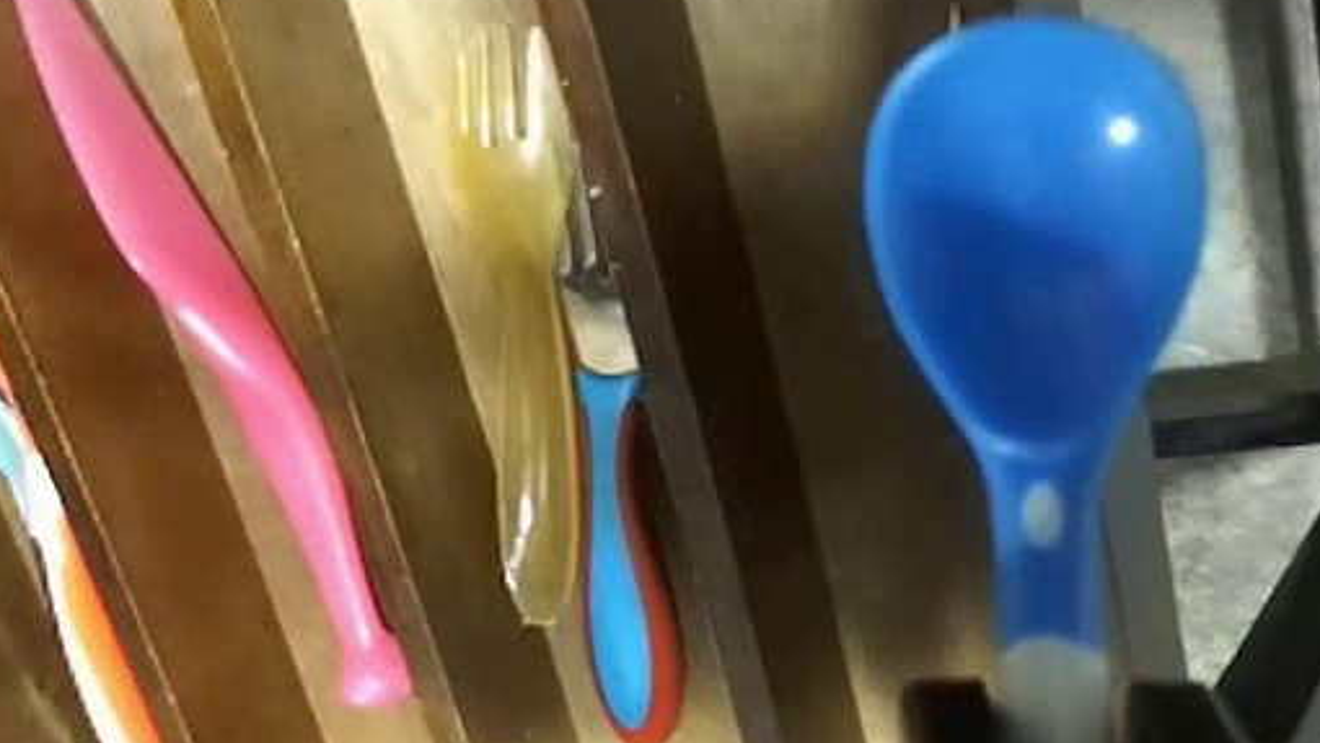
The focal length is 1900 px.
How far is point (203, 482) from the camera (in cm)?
43.4
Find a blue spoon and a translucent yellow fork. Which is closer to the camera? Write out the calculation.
Blue spoon: pixel (1034, 143), depth ≈ 15.4 cm
Translucent yellow fork: pixel (516, 164), depth ≈ 37.3 cm
Comparison: 15.4 < 37.3
Closer: blue spoon
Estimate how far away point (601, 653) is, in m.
0.409
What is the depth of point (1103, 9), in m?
0.997
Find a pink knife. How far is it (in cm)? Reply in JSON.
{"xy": [135, 182], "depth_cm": 37.7}
